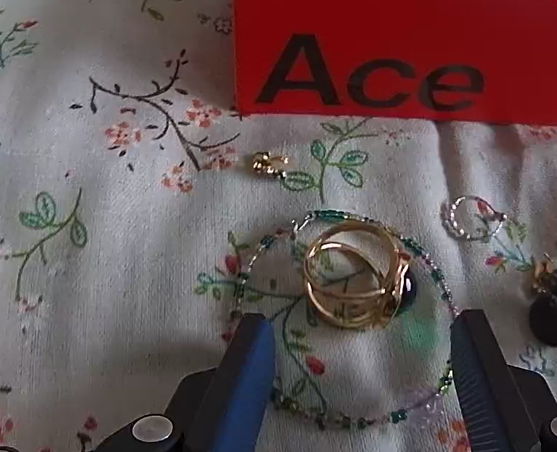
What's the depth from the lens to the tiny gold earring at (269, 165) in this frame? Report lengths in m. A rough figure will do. 0.16 meters
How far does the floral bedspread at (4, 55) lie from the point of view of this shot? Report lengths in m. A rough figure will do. 0.17 meters
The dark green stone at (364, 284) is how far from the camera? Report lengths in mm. 141 millimeters
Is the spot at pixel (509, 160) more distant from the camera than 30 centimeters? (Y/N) N
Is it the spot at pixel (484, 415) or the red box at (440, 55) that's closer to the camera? the spot at pixel (484, 415)
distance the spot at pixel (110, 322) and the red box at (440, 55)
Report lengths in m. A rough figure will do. 0.12 meters
